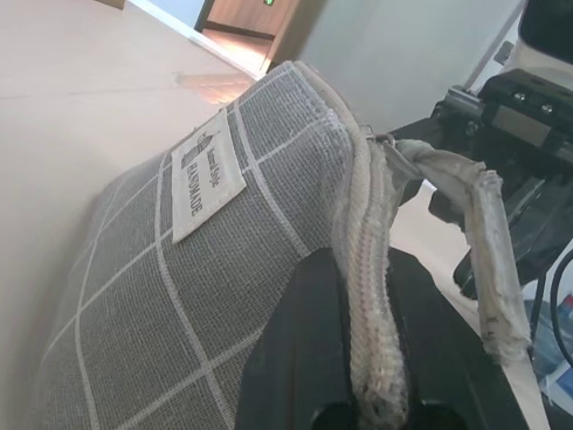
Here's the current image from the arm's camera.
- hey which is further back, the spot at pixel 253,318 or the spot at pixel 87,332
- The spot at pixel 87,332.
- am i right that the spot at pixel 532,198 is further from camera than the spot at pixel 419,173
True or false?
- True.
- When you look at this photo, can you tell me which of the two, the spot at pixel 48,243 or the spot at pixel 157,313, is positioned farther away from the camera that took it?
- The spot at pixel 48,243.
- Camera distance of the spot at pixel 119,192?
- ~213 mm.
